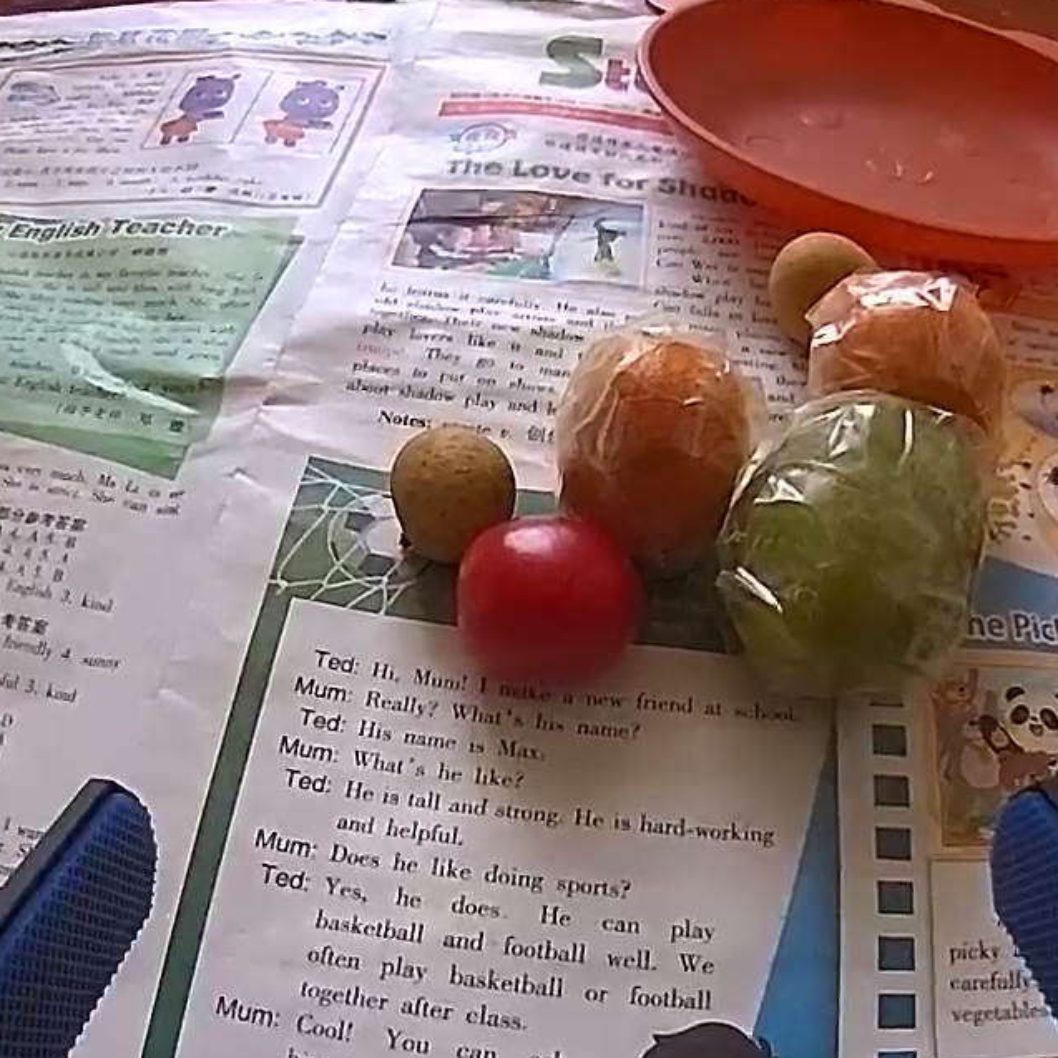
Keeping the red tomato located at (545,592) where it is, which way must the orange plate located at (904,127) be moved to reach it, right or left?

Left

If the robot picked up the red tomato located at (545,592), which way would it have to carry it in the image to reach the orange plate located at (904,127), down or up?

Up

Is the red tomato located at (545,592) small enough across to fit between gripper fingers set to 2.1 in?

Yes

